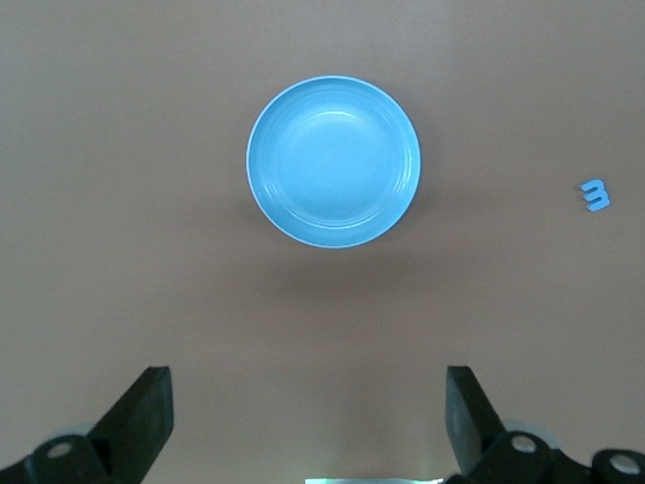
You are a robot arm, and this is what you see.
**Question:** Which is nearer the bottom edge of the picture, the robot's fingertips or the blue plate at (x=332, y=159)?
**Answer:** the robot's fingertips

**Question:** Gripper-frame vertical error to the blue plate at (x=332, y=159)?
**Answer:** up by 3.0in

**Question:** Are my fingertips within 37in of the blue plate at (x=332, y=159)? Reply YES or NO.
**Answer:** YES

